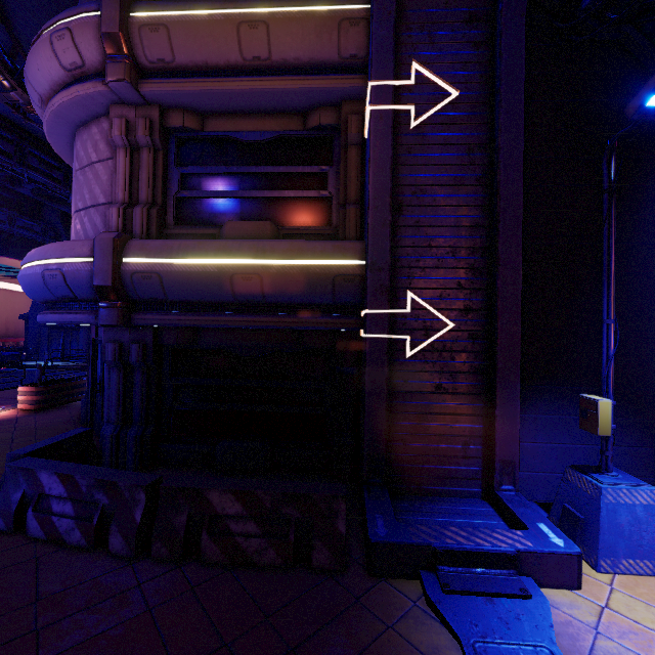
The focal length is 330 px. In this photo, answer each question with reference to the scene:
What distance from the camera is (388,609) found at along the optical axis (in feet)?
11.5

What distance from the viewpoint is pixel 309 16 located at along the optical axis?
5.98 m

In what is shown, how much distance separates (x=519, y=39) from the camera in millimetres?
5391

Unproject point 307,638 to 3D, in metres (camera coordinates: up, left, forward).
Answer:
(-3.00, 0.19, 3.16)

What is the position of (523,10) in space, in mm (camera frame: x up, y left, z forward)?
(5202, -3219, 5379)

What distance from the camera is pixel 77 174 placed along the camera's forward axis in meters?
7.86

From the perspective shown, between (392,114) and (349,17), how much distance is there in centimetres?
221

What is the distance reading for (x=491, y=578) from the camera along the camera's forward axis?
3.75m

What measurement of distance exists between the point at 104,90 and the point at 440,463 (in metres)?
9.60

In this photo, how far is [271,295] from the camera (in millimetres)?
6148

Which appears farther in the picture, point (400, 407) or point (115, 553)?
point (400, 407)

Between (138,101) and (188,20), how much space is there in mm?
1829

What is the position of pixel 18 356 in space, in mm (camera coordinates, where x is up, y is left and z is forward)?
(-1966, 20802, 22078)

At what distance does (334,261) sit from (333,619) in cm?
494

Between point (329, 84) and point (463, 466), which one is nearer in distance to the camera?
point (463, 466)

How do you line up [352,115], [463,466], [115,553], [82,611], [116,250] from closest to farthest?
[82,611] → [115,553] → [463,466] → [116,250] → [352,115]

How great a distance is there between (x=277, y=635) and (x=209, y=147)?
845cm

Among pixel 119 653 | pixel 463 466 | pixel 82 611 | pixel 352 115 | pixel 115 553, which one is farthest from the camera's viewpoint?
pixel 352 115

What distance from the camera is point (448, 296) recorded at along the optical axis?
5.61 m

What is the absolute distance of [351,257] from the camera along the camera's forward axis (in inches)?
233

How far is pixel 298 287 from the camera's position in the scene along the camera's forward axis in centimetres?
602

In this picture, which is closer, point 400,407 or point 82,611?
point 82,611

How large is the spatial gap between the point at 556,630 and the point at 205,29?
10184 millimetres
